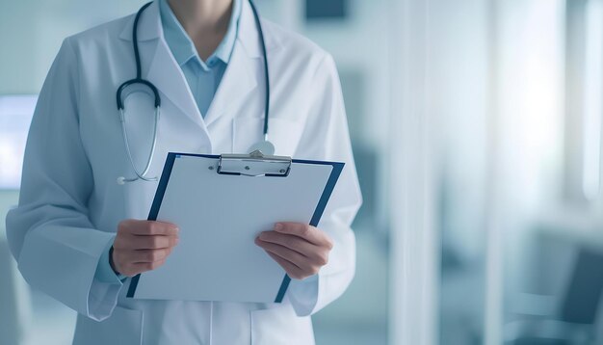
Query: So how far is the metal clip on clipboard at column 254, row 165 from the clipboard at column 230, row 223?
Options: 0.4 feet | 0.2 feet
Result: 0.4 feet
Query: What would you say the width of the clipboard at column 230, row 223 is?
Options: 0.8 feet | 1.6 feet
Result: 0.8 feet
Query: Report the longest visible dimension of the metal clip on clipboard at column 254, row 165.
Result: 0.3 feet
Query: distance camera the metal clip on clipboard at column 254, row 165
Options: 14.1 feet | 4.0 feet | 7.5 feet | 2.1 feet
Result: 4.0 feet
